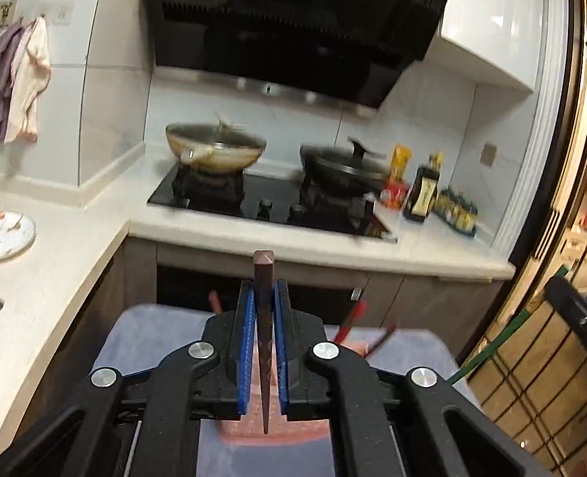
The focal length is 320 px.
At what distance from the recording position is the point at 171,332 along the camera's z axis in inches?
20.87

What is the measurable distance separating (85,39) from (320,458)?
0.91 meters

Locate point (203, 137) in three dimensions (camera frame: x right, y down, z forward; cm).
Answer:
(-25.3, -28.3, 84.0)

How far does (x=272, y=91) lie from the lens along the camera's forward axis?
1.10m

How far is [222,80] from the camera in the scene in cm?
106.5

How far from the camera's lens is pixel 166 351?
19.21 inches

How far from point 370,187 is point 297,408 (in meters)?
0.96

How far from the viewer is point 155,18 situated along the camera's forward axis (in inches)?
30.94

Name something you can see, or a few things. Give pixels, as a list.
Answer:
- brown chopstick (263, 335)
- green chopstick (494, 345)
- pink utensil basket (257, 433)

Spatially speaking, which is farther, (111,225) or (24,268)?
(111,225)

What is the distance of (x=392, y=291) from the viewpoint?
3.108ft

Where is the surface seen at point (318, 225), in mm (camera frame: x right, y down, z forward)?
(75, -40, 948)

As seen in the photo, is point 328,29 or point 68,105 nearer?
point 68,105

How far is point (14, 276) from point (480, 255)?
1.37 m

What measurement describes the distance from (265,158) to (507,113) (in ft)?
3.56

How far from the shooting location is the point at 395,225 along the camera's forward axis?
3.664 ft

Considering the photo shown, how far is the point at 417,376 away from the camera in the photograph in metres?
0.07

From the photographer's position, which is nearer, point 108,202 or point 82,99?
point 82,99
